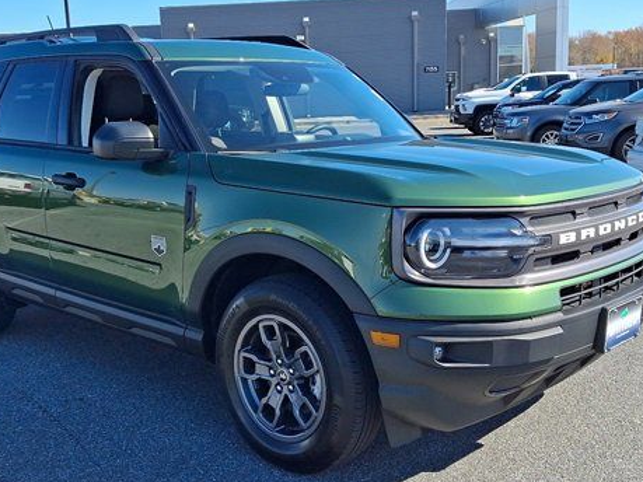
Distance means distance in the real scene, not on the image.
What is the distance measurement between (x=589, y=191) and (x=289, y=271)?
1.32 metres

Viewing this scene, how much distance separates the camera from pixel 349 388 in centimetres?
312

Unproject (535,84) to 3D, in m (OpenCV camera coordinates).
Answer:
(6.76, -4.95, 25.16)

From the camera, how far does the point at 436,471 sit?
136 inches

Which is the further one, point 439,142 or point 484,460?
point 439,142

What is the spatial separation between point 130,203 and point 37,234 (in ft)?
3.36

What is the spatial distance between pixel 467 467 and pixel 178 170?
1.89 m

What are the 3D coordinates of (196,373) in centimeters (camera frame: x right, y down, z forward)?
(-75, 80, 466)

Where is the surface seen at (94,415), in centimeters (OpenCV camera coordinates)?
(-119, 92, 404)

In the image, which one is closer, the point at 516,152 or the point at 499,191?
the point at 499,191

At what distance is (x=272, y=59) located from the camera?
4.54m

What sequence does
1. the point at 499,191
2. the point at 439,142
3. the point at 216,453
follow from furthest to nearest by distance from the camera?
1. the point at 439,142
2. the point at 216,453
3. the point at 499,191

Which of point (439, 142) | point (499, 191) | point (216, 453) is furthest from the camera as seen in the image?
point (439, 142)

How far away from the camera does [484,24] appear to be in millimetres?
42212

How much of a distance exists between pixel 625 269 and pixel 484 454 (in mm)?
1036

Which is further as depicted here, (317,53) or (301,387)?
(317,53)

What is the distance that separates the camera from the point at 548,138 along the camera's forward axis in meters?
15.5

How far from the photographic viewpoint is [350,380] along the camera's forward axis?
10.2 ft

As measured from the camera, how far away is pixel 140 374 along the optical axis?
4633mm

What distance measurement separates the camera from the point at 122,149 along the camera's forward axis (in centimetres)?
361

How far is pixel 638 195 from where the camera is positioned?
12.5 feet

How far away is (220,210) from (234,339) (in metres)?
0.59

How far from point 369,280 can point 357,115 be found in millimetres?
1789
